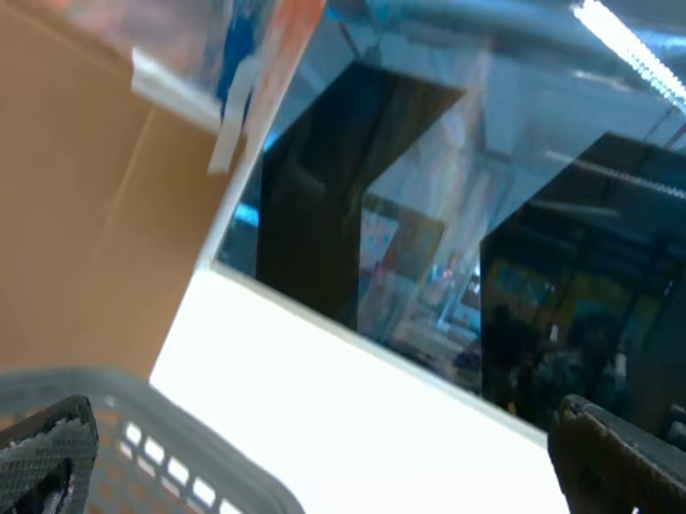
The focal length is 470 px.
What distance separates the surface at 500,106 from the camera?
694 mm
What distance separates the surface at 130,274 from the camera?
667 mm
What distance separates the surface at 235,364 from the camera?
761 mm
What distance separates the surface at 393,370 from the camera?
687 mm
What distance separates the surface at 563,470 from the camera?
93 mm
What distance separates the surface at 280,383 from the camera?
734 mm
